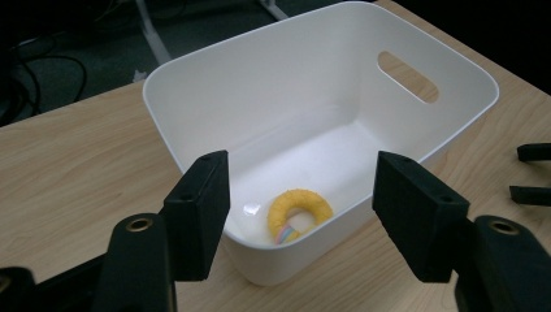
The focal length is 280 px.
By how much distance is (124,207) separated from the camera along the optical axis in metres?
0.313

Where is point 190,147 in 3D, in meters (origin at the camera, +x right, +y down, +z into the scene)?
(-0.090, -0.009, 0.297)

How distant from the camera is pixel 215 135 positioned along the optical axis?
1.038 ft

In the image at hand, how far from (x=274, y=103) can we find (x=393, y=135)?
0.513ft

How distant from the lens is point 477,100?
0.820 feet

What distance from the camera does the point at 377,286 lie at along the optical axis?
0.279 m

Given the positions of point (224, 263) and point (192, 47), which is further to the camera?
point (192, 47)

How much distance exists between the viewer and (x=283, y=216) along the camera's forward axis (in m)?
0.302

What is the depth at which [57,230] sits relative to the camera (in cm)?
29.5

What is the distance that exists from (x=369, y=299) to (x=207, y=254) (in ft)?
0.823

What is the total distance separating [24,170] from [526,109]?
698mm

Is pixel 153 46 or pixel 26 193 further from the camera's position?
pixel 153 46

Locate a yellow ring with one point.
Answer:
(299, 215)

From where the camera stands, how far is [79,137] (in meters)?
0.365

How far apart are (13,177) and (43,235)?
0.309 feet

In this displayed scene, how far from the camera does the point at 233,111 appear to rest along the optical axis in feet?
1.021

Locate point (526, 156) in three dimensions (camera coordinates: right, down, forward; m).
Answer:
(0.327, 0.000, 0.365)

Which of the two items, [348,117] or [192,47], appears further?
[192,47]
